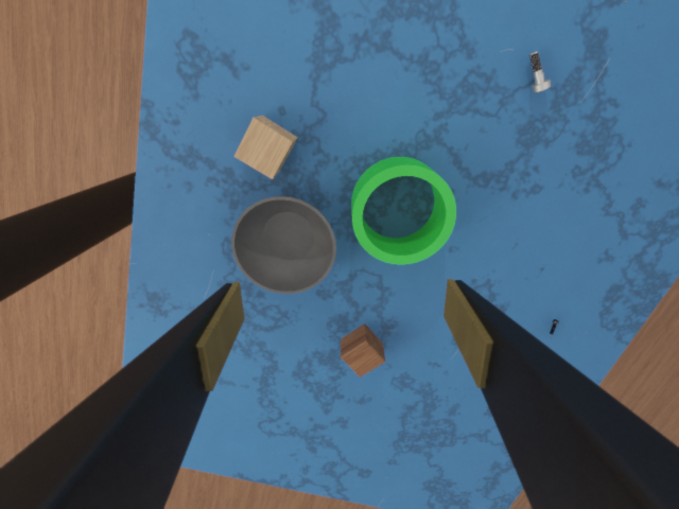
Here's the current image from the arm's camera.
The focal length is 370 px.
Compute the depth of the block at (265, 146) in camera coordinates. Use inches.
Depth: 12.7 inches.

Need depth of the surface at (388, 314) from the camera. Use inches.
Somewhere near 17.1 inches.

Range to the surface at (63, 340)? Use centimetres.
The surface at (63, 340) sits about 124.1 centimetres away.

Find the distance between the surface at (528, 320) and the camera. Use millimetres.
433 millimetres from the camera.

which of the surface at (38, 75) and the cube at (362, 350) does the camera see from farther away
Farther: the surface at (38, 75)

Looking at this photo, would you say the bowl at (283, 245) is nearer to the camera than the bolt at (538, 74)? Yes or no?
No.

